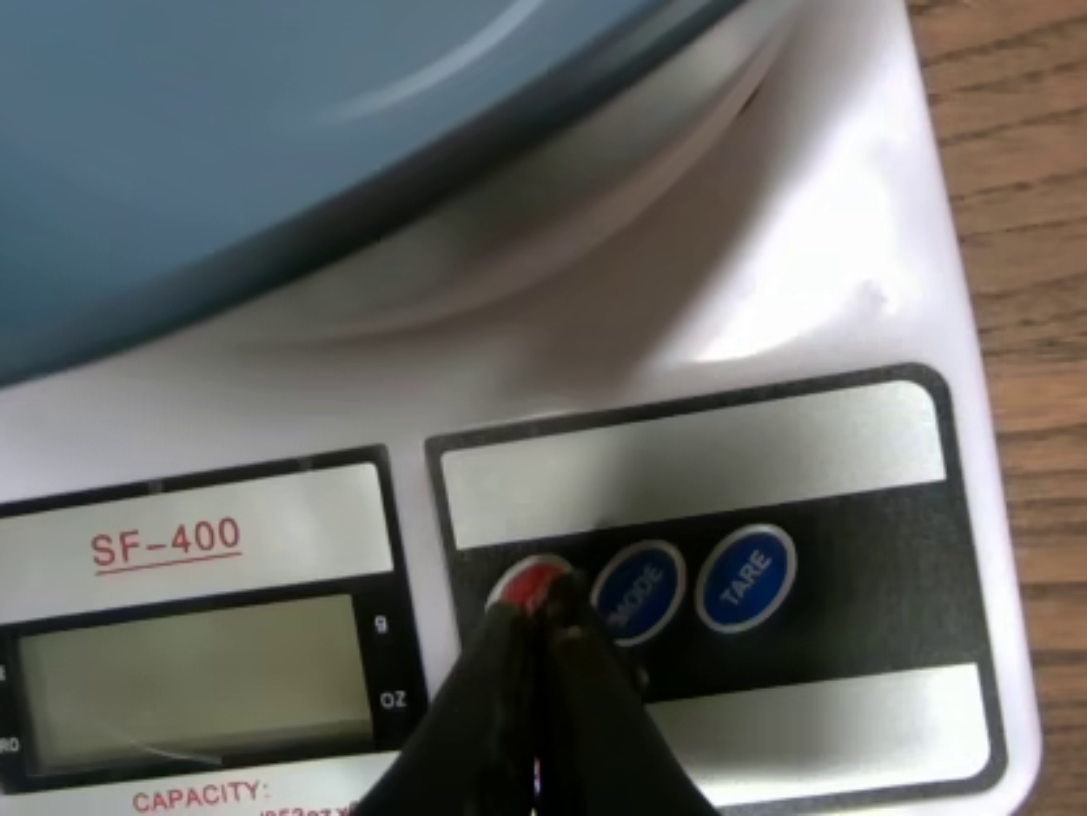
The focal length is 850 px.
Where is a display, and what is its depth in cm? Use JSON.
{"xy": [191, 686], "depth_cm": 11.8}
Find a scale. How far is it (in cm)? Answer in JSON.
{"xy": [230, 517], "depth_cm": 11.8}
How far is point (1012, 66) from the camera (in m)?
0.132
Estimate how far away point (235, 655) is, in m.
0.118
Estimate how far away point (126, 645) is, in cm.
11.9
